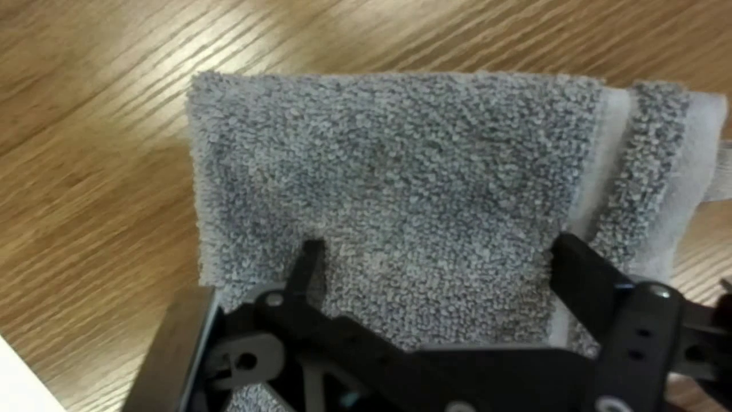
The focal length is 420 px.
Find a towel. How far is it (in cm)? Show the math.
Pixel: (400, 142)
Edges: (195, 200), (689, 219)
Apparent size = sqrt((689 - 195)**2 + (219 - 200)**2) = 494 px
Physical size ~ 18.5 cm
Distance from the camera = focal length * physical size / apparent size = 420 * 18.5 / 494 = 15.7 cm
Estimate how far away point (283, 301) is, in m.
0.111
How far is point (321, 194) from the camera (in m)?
0.159
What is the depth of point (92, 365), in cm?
18.9
